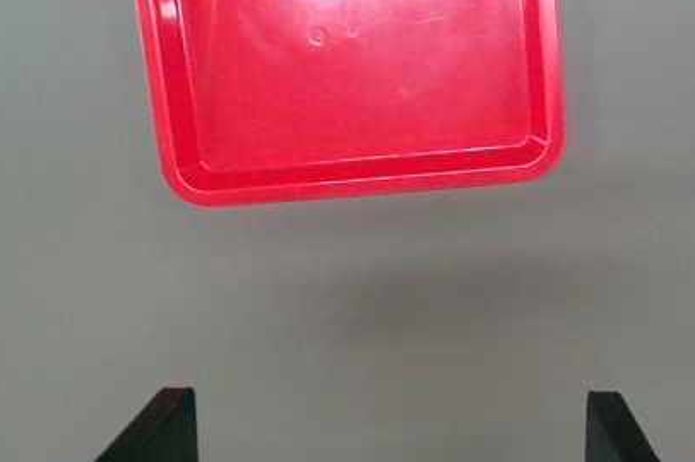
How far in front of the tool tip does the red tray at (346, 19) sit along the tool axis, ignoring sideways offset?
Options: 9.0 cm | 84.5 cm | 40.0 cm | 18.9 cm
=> 40.0 cm
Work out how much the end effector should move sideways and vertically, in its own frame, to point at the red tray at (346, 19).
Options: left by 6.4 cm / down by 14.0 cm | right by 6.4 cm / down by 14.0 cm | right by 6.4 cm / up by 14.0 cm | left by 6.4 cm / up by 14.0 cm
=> left by 6.4 cm / up by 14.0 cm
